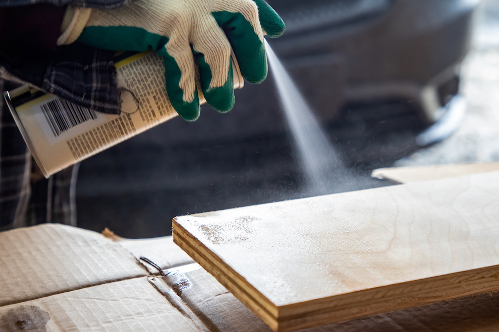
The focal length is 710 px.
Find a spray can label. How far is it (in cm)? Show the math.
Position in the image: (91, 127)
Edge pixels: (24, 138), (238, 67)
Span in the image = sqrt((238 - 24)**2 + (138 - 67)**2) = 225 px
Real span ~ 17.8 cm
Depth = focal length * real span / span in the image = 710 * 17.8 / 225 = 56.2 cm
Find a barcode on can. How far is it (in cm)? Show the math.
Position in the image: (65, 115)
Edge pixels: (43, 114), (97, 116)
Span in the image = sqrt((97 - 43)**2 + (116 - 114)**2) = 54 px
Real span ~ 4.2 cm
Depth = focal length * real span / span in the image = 710 * 4.2 / 54 = 55.2 cm
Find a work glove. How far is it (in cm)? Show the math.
Position in the image: (187, 32)
Edge pixels: (65, 16), (278, 36)
Span in the image = sqrt((278 - 65)**2 + (36 - 16)**2) = 214 px
Real span ~ 16.5 cm
Depth = focal length * real span / span in the image = 710 * 16.5 / 214 = 54.7 cm
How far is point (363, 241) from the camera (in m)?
0.518
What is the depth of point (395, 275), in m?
0.470
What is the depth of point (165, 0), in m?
0.544
